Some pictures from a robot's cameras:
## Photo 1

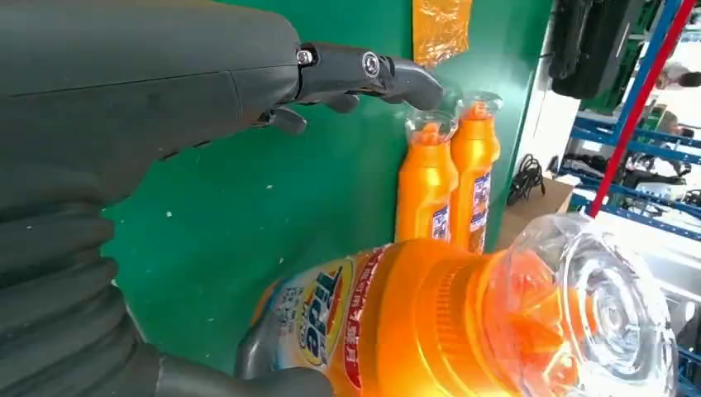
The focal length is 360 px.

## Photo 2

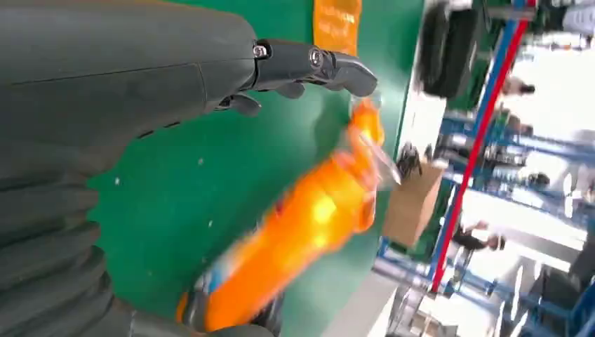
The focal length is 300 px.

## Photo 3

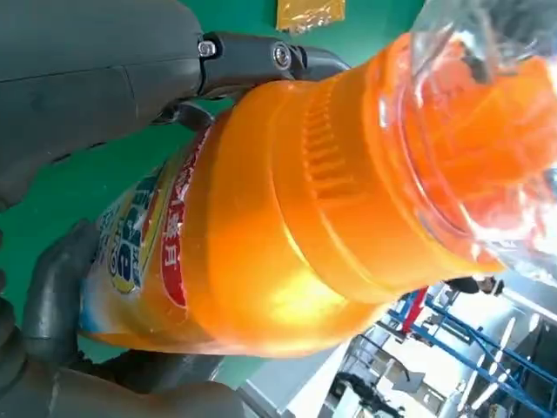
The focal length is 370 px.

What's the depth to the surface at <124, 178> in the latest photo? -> 0.308 m.
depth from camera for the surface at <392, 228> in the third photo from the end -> 0.523 m.
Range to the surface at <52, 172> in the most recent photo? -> 0.254 m.
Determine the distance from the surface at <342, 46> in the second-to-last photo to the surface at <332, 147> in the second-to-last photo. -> 0.183 m.
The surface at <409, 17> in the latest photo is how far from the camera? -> 0.610 m.
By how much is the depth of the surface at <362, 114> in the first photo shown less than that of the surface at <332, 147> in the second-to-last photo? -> 0.206 m.
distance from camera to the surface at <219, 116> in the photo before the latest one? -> 0.325 m.
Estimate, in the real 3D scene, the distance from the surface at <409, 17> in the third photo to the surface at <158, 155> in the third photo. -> 0.498 m.
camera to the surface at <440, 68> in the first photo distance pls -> 0.449 m.
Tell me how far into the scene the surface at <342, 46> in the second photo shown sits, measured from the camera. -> 0.470 m.
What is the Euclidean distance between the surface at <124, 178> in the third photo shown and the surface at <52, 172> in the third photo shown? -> 0.062 m.
